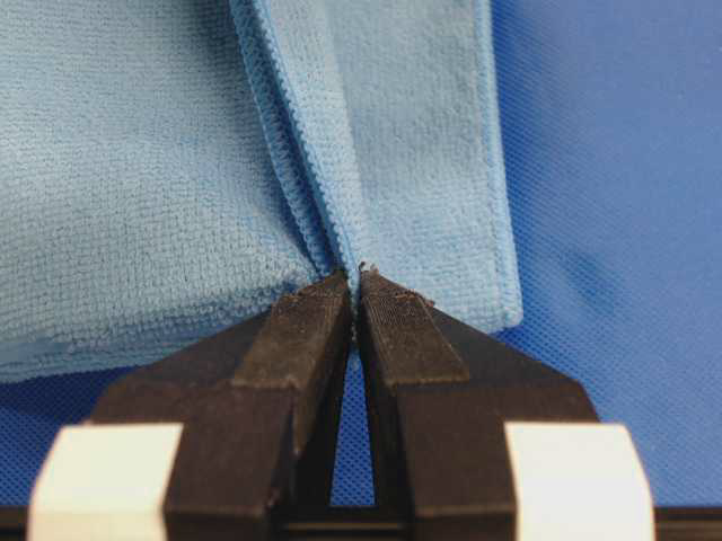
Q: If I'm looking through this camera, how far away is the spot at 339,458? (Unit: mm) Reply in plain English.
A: The image puts the spot at 339,458 at a depth of 157 mm.
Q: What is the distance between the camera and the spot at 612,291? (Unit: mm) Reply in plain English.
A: The spot at 612,291 is at a depth of 163 mm.
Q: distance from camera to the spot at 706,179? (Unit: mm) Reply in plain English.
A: The spot at 706,179 lies at roughly 168 mm from the camera.
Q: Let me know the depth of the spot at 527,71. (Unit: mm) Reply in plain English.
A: The z-distance from the camera to the spot at 527,71 is 173 mm.
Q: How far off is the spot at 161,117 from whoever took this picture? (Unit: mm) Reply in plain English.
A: Seen from the camera, the spot at 161,117 lies at a depth of 166 mm.
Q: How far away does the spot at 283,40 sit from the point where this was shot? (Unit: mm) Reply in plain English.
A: The spot at 283,40 sits 156 mm from the camera.
